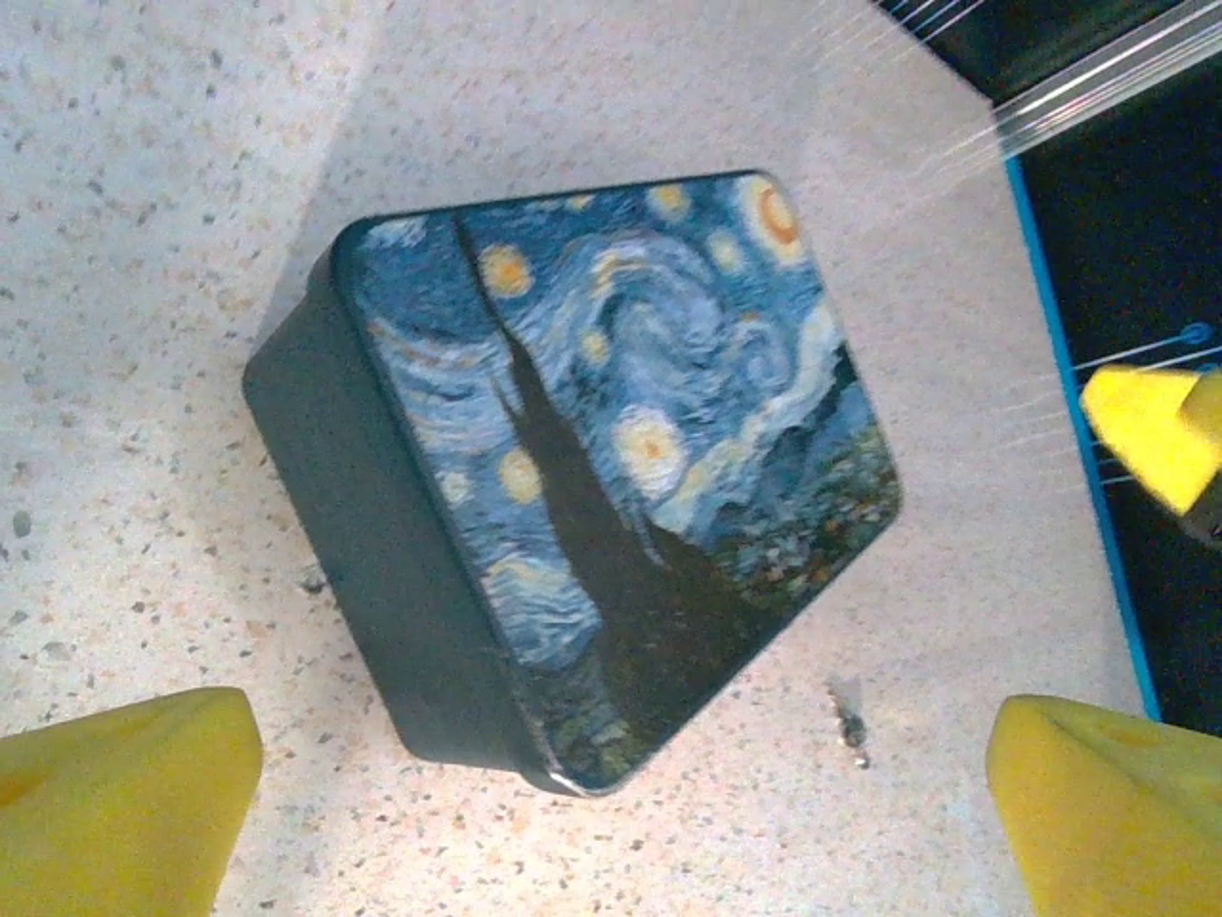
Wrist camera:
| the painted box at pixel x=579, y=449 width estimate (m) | 0.126 |
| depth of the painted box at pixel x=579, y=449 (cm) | 16.9 |
